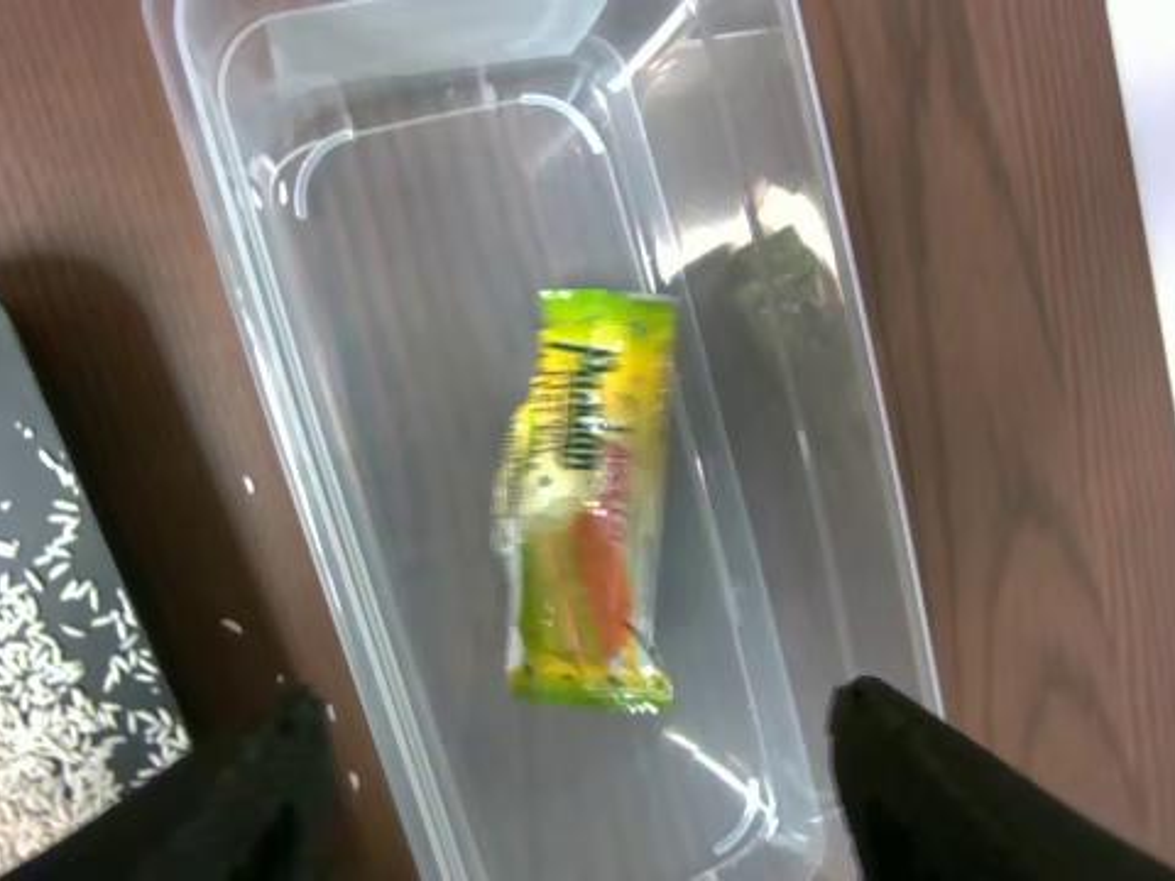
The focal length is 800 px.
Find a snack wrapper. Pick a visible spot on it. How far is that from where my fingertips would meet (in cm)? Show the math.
Where the fingertips would meet: at (564, 724), depth ≈ 9.5 cm
Snack wrapper: at (581, 475), depth ≈ 23.9 cm
Forward = object depth - fingertip depth = 23.9 - 9.5 = 14.4 cm
Right of the fingertips ≈ 0.3 cm
Down from the fingertips ≈ -2.4 cm
Total distance = √(forward² + right² + down²) = √(14.4² + 0.3² + (-2.4)²) = 14.6 cm
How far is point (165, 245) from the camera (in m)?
0.238
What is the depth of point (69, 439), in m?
0.234
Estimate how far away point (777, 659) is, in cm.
31.0
